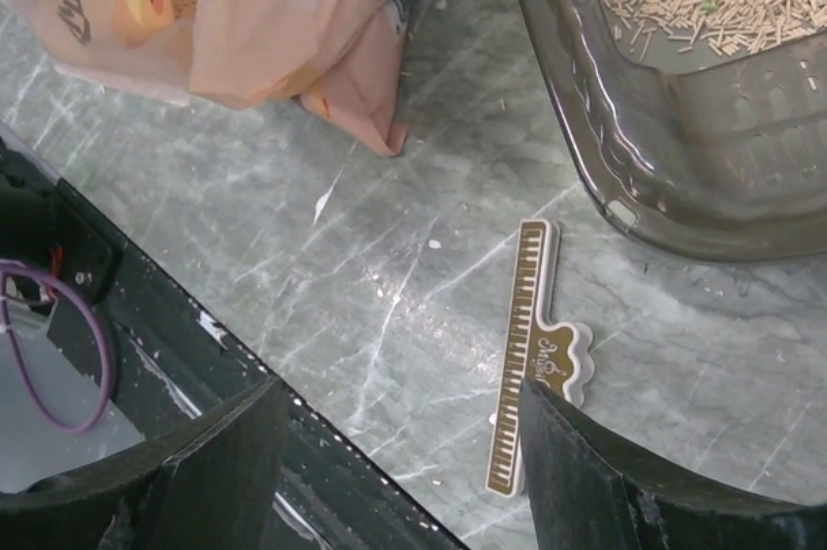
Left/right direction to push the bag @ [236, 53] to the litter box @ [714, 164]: right.
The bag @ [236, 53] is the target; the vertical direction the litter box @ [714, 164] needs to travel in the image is up.
